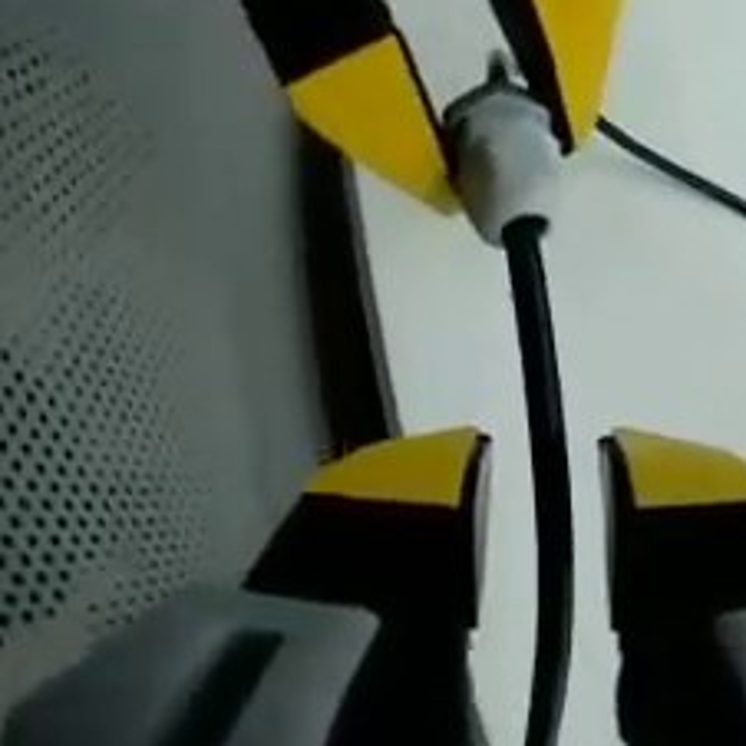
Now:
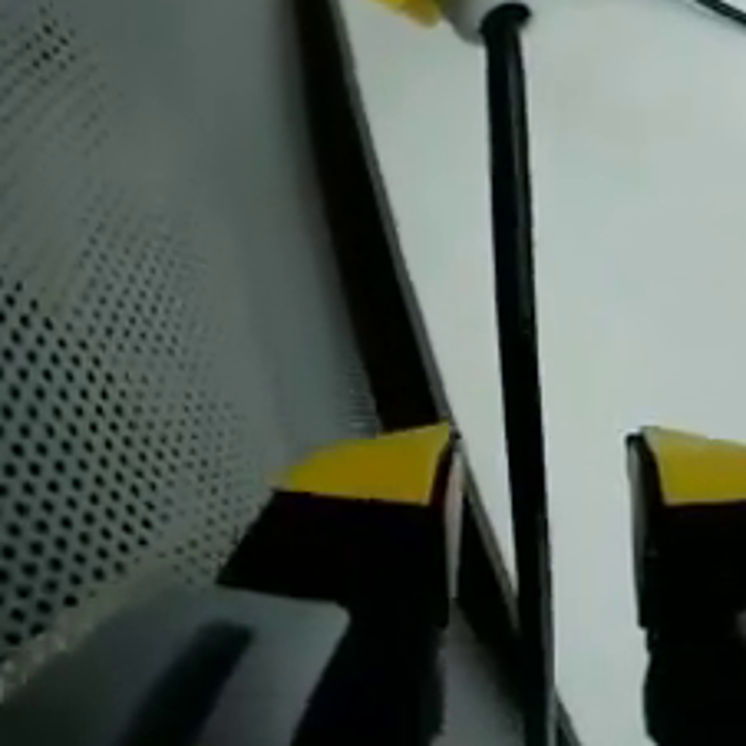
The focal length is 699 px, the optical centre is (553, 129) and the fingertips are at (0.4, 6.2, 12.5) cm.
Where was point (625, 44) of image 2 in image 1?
[616, 220]
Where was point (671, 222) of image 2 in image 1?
[640, 375]
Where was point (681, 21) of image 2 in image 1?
[664, 197]
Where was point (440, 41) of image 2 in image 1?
[456, 230]
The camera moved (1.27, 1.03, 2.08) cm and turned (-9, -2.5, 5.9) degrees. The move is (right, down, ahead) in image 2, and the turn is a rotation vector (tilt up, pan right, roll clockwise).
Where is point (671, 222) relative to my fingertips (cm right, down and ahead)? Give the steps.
Match in image 1: (640, 375)
Lens distortion: too large to triangulate
Depth by eye ≈ 27.8 cm
Right of the camera = (x − centre x) × depth ÷ focal length = (671 − 553) × 27.8 ÷ 699 = 4.7 cm
Down from the camera = (y − centre y) × depth ÷ focal length = (222 − 129) × 27.8 ÷ 699 = 3.7 cm
Offset = (right, down, depth) − fingertips = (4.7, 3.7, 27.8) − (0.4, 6.2, 12.5) = (4.3, -2.5, 15.3) cm
Between the fingers? no
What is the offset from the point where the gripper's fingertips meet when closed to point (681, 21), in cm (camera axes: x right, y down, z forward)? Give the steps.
Match in image 1: (664, 197)
Lens distortion: too large to triangulate
Depth by eye ≈ 32.8 cm
Right of the camera ≈ 6.1 cm
Down from the camera ≈ -5.2 cm
Offset = (right, down, depth) − fingertips = (6.1, -5.2, 32.8) − (0.4, 6.2, 12.5) = (5.7, -11.4, 20.3) cm
Between the fingers? no
